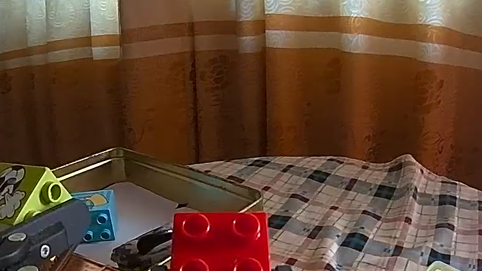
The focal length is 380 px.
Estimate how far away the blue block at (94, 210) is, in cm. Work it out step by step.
Actual size ≈ 4.6 cm
Edges: (92, 191), (98, 242)
Size in the image = √((98 - 92)² + (242 - 191)²) = 51 px
Depth = focal length · actual size / size in the image = 380 · 4.6 / 51 = 34.3 cm
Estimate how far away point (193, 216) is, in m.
0.120
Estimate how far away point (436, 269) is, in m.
0.237
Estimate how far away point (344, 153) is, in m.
0.710
